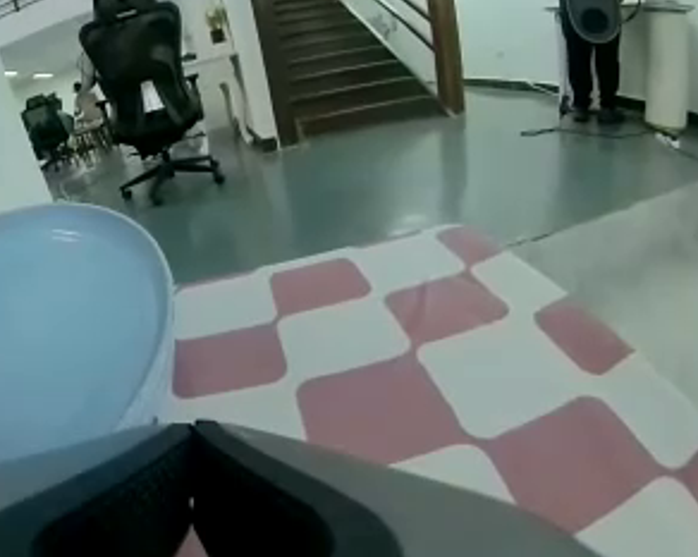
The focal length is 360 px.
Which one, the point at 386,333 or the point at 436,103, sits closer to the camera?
the point at 386,333

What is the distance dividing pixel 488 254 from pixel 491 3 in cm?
430.9

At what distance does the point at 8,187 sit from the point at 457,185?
1.58m

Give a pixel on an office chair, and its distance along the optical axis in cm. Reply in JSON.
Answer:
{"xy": [151, 84], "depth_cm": 145.6}

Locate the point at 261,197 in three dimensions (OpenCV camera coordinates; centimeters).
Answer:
(-40.0, -39.0, 167.1)

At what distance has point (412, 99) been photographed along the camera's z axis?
2814 mm

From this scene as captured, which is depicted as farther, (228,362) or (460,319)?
(460,319)

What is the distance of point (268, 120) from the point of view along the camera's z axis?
2360 mm

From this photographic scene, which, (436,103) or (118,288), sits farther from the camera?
(436,103)

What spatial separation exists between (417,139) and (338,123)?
71.4 cm

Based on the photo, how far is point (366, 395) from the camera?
0.750 feet

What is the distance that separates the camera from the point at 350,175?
179.5 cm

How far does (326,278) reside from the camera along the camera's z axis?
33.6 centimetres

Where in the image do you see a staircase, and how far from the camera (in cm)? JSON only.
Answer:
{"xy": [352, 46], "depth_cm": 312.7}

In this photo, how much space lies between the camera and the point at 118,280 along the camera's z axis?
19.7cm

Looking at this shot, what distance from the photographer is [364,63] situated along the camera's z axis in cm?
302.2

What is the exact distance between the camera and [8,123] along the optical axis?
47.2 centimetres

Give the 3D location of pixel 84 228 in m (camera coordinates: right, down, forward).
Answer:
(-0.189, -0.036, 0.212)

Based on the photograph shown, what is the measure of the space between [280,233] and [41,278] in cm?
116.1
